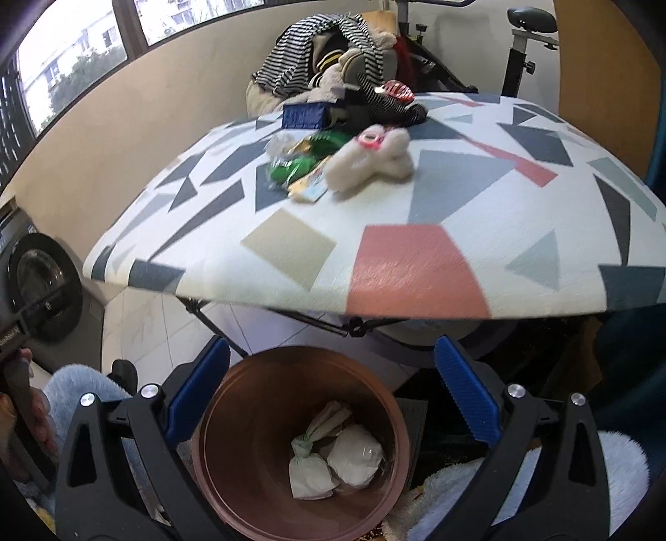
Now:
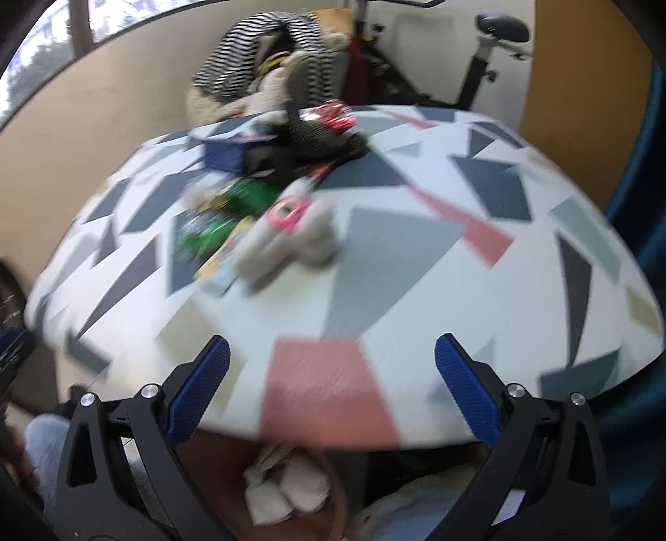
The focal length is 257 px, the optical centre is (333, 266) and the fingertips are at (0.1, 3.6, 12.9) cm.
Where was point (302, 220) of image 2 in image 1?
[384, 141]
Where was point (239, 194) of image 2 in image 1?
[322, 138]
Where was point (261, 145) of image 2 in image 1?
[338, 106]
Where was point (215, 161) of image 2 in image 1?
[295, 121]
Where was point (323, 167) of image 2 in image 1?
[391, 126]
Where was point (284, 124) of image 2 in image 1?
[358, 89]
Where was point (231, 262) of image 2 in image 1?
[322, 180]
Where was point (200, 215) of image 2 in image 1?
[286, 157]
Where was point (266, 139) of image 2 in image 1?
[343, 99]
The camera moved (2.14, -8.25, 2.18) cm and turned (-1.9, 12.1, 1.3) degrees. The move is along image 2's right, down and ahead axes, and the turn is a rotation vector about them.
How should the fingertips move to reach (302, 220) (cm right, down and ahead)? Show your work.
In image 1: (384, 141)
Lens distortion: too large to triangulate
Depth by eye ≈ 18.0 cm
Right of the camera = (x − centre x) × depth / focal length = (302 − 333) × 18.0 / 257 = -2.2 cm
Down from the camera = (y − centre y) × depth / focal length = (220 − 266) × 18.0 / 257 = -3.2 cm
From the fingertips = (right, down, depth) − fingertips = (-2.2, -3.2, 18.0) − (0.1, 3.6, 12.9) = (-2.3, -6.8, 5.1) cm
Would the fingertips close on that exact spot? no
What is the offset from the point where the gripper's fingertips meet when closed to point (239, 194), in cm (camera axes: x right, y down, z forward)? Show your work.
In image 1: (322, 138)
Lens distortion: too large to triangulate
Depth by eye ≈ 22.6 cm
Right of the camera ≈ -9.0 cm
Down from the camera ≈ -6.9 cm
From the fingertips = (right, down, depth) − fingertips = (-9.0, -6.9, 22.6) − (0.1, 3.6, 12.9) = (-9.1, -10.5, 9.7) cm
Would the fingertips close on that exact spot? no
